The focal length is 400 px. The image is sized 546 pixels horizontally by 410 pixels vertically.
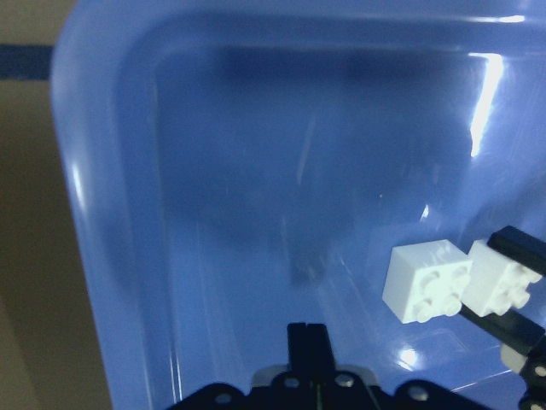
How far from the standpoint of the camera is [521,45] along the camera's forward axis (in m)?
0.16

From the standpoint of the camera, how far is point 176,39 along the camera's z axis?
115 millimetres

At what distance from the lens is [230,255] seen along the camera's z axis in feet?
0.54

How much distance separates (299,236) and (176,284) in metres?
0.06

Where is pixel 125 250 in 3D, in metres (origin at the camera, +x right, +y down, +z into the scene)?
(-0.043, 0.013, 0.114)

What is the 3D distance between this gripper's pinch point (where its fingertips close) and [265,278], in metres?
0.03

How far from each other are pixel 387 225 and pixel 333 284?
38 millimetres

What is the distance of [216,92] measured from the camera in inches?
5.23

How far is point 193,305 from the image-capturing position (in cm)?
17.0

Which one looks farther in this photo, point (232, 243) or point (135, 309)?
point (232, 243)

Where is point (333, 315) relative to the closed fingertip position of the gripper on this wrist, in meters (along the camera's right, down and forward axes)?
(0.017, -0.002, 0.041)

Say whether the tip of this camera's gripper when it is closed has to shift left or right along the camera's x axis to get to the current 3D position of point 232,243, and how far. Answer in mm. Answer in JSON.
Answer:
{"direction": "left", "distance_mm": 30}

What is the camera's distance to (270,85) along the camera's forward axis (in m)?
0.14

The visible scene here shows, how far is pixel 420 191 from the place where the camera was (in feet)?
0.59

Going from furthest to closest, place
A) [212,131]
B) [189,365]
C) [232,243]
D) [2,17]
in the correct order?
[189,365] > [232,243] > [212,131] > [2,17]

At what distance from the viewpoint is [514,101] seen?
0.17 meters

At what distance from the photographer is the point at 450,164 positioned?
0.18m

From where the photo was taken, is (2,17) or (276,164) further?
(276,164)

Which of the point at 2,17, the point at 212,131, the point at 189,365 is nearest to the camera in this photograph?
the point at 2,17

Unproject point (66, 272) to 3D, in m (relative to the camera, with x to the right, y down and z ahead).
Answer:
(-0.078, 0.024, 0.147)

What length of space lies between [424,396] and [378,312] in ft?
0.36

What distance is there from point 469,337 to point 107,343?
218mm

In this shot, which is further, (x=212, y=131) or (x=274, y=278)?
(x=274, y=278)

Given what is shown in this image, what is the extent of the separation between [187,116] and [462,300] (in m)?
0.16

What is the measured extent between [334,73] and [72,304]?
0.434ft

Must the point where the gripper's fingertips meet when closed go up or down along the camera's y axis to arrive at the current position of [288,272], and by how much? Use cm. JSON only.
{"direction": "up", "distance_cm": 2.8}

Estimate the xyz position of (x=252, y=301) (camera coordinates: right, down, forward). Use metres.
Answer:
(-0.011, 0.043, 0.180)
